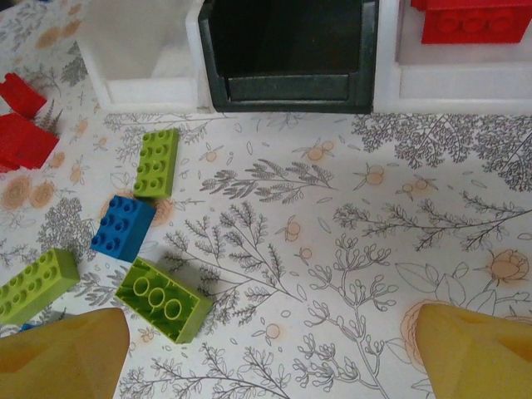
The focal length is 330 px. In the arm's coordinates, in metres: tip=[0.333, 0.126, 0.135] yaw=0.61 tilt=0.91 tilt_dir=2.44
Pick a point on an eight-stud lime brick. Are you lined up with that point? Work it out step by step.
Eight-stud lime brick: at (48, 278)
Going straight down, the gripper lands at: (333, 335)
Offset right in the picture ~ -0.215 m
Offset up in the picture ~ 0.047 m
Picture right, in the arm's axes = (cos(yaw), sin(yaw)) = (cos(0.61), sin(0.61)) = (0.820, 0.573)
Picture up, in the arm's axes = (-sin(yaw), cos(yaw)) = (-0.573, 0.820)
Move = offset right * picture right + offset up * picture up = -0.215 * (0.820, 0.573) + 0.047 * (-0.573, 0.820) = (-0.203, -0.085) m
Target = tip + move = (0.333, 0.126) + (-0.203, -0.085) = (0.130, 0.041) m
Distance to move = sqrt((-0.203)**2 + (-0.085)**2) = 0.220 m
Lined up (within 0.02 m)? 0.220 >= 0.02, so no
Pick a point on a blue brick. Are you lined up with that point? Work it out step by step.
Blue brick: at (125, 224)
Going straight down, the gripper lands at: (333, 335)
Offset right in the picture ~ -0.149 m
Offset up in the picture ~ 0.083 m
Picture right, in the arm's axes = (cos(yaw), sin(yaw)) = (cos(0.61), sin(0.61)) = (0.820, 0.573)
Picture up, in the arm's axes = (-sin(yaw), cos(yaw)) = (-0.573, 0.820)
Move = offset right * picture right + offset up * picture up = -0.149 * (0.820, 0.573) + 0.083 * (-0.573, 0.820) = (-0.170, -0.017) m
Target = tip + move = (0.333, 0.126) + (-0.170, -0.017) = (0.163, 0.109) m
Distance to move = sqrt((-0.170)**2 + (-0.017)**2) = 0.171 m
Lined up (within 0.02 m)? 0.171 >= 0.02, so no
